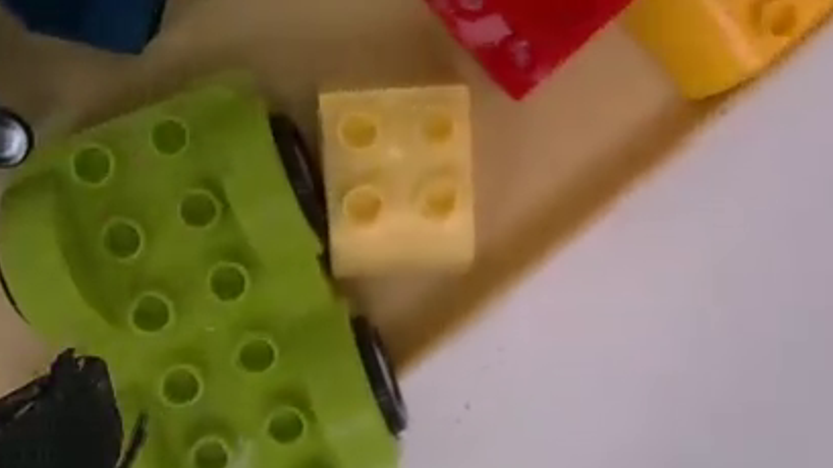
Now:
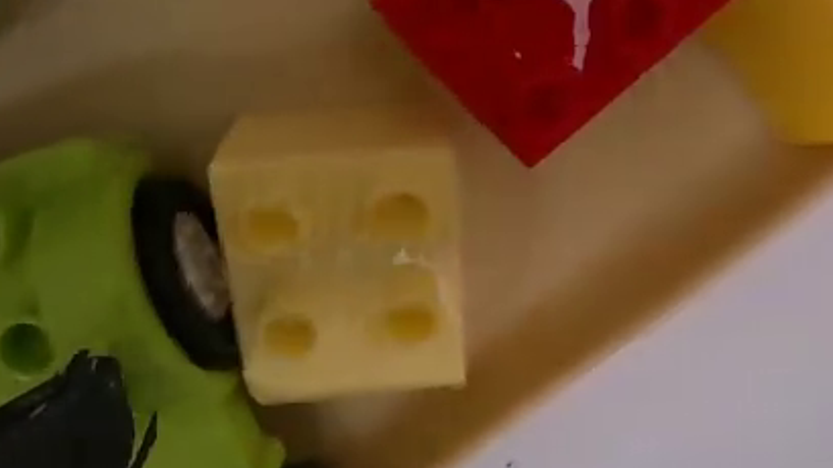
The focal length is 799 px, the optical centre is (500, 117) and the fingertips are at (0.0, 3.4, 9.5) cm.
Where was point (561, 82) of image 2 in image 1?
[536, 43]
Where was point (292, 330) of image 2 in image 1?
[364, 205]
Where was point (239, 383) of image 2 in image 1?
[325, 248]
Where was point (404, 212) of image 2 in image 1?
[437, 129]
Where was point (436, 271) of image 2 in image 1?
[456, 167]
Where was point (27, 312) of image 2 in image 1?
[200, 185]
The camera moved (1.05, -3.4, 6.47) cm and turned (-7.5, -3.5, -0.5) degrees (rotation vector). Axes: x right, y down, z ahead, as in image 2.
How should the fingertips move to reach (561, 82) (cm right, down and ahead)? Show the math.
Same point in image 1: (536, 43)
Lens distortion: small
Corrected for the turn = (536, 43) rotated by (7.5, 3.5, 0.5) degrees = (588, -64)
Shift in y = -64 - 82 = -146 px
Pixels from centre = -64 - 117 = -181 px
Depth = (focal length * move down - pixels from centre * move ahead) / shift = (799 * (-3.4) - (-181) * 6.47) / (-146) = (-2716.6 - (-1171.07)) / (-146) = -1545.53 / (-146) = 10.6 cm
Right of the camera = (x - centre x) * depth / focal length = (561 - 500) * 10.6 / 799 = 0.8 cm
Down from the camera = (y - centre y) * depth / focal length = (82 - 117) * 10.6 / 799 = -0.5 cm
From the fingertips = (right, down, depth) - fingertips = (0.8, -0.5, 10.6) - (0.0, 3.4, 9.5) = (0.8, -3.9, 1.1) cm
Between the fingers? no
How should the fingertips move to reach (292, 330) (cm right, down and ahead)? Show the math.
Same point in image 1: (364, 205)
Lens distortion: small
Corrected for the turn = (364, 205) rotated by (7.5, 3.5, 0.5) degrees = (414, 99)
Shift in y = 99 - 330 = -231 px
Pixels from centre = 99 - 117 = -18 px
Depth = (focal length * move down - pixels from centre * move ahead) / shift = (799 * (-3.4) - (-18) * 6.47) / (-231) = (-2716.6 - (-116.46)) / (-231) = -2600.14 / (-231) = 11.3 cm
Right of the camera = (x - centre x) * depth / focal length = (292 - 500) * 11.3 / 799 = -2.9 cm
Down from the camera = (y - centre y) * depth / focal length = (330 - 117) * 11.3 / 799 = 3.0 cm
From the fingertips = (right, down, depth) - fingertips = (-2.9, 3.0, 11.3) - (0.0, 3.4, 9.5) = (-2.9, -0.4, 1.8) cm
Between the fingers? no
